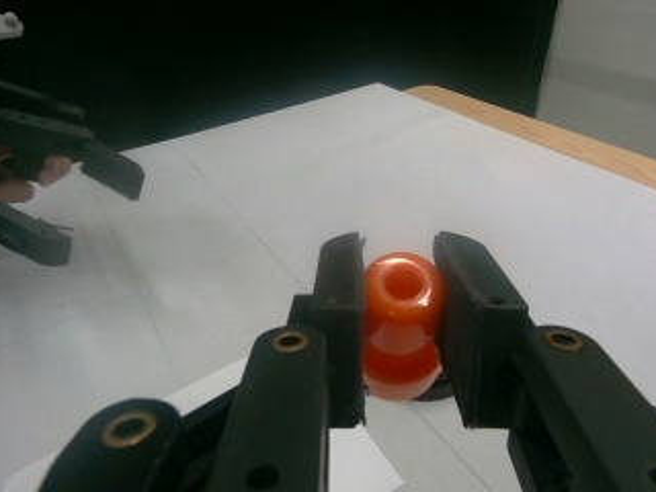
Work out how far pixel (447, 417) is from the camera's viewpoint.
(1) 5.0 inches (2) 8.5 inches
2

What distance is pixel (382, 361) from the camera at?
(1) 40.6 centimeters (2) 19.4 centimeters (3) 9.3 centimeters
3

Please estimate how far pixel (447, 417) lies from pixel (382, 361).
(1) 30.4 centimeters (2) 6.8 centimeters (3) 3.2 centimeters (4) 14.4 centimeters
4

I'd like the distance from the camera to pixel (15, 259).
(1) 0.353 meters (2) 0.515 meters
1

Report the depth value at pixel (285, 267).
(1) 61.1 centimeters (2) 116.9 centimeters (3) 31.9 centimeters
3

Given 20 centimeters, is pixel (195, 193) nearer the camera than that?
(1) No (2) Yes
1

